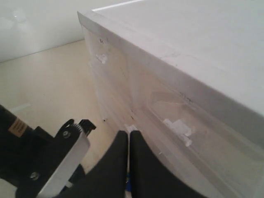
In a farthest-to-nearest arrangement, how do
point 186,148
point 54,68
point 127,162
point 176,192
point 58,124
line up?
point 54,68, point 58,124, point 186,148, point 127,162, point 176,192

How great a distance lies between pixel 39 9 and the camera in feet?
2.38

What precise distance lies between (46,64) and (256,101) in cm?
70.8

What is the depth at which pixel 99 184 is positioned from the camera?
0.214ft

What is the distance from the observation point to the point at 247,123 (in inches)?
3.62

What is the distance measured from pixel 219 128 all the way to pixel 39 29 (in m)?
0.79

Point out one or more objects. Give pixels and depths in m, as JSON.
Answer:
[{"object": "cabinet", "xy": [185, 41], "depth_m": 0.179}]

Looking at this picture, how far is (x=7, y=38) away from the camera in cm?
71.2

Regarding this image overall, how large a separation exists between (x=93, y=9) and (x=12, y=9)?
0.51m

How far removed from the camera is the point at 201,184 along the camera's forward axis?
157 mm

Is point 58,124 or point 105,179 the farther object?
point 58,124

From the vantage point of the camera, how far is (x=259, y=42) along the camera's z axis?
16.1 centimetres

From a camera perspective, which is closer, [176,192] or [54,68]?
[176,192]

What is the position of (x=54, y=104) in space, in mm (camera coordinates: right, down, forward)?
(-187, 34, 498)

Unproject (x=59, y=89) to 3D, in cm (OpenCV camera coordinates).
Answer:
(-19.6, -0.3, 55.4)

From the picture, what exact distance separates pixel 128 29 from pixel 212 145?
0.14m

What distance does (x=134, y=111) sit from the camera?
243 mm

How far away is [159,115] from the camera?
18.3 cm
